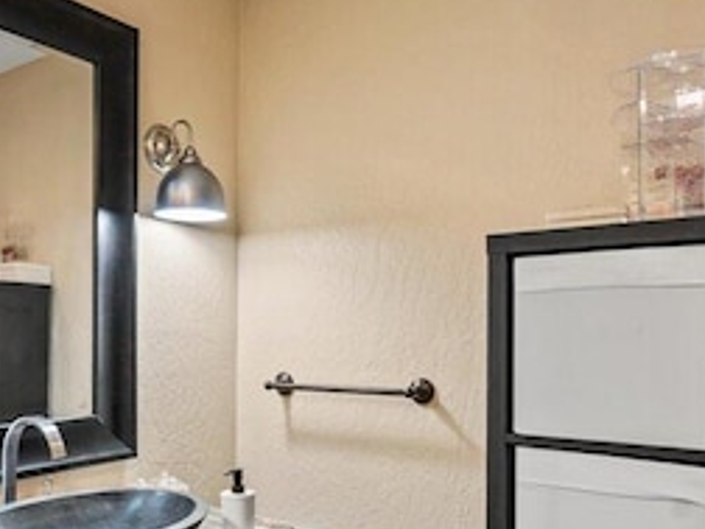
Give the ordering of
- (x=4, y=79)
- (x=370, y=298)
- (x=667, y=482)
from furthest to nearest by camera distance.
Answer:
(x=370, y=298), (x=4, y=79), (x=667, y=482)

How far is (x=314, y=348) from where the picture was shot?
6.88 ft

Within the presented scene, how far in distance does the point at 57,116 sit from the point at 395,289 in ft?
3.28

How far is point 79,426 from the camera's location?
66.5 inches

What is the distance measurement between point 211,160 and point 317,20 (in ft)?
1.74

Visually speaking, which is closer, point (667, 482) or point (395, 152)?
point (667, 482)

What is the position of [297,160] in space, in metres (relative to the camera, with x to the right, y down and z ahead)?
(-0.18, -0.31, 2.20)

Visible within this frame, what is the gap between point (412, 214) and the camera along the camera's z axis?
1.98 meters

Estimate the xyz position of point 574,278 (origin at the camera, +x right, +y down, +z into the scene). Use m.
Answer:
(0.39, 0.03, 1.28)

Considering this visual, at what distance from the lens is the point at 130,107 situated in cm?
192

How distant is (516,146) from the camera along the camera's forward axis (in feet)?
6.06

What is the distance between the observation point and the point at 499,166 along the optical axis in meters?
1.87

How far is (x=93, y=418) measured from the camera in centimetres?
173

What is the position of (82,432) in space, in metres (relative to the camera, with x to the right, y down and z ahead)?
(-0.71, 0.44, 1.69)

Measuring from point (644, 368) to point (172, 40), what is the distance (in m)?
1.61

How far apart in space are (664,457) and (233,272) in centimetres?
145

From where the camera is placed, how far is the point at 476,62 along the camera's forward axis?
6.35 feet

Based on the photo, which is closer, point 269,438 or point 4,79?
point 4,79

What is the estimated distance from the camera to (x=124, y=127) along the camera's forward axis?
6.22ft

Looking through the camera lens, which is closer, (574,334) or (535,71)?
(574,334)

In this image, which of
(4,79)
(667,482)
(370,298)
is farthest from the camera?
(370,298)

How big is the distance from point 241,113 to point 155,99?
0.37 metres

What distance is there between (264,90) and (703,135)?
131 centimetres
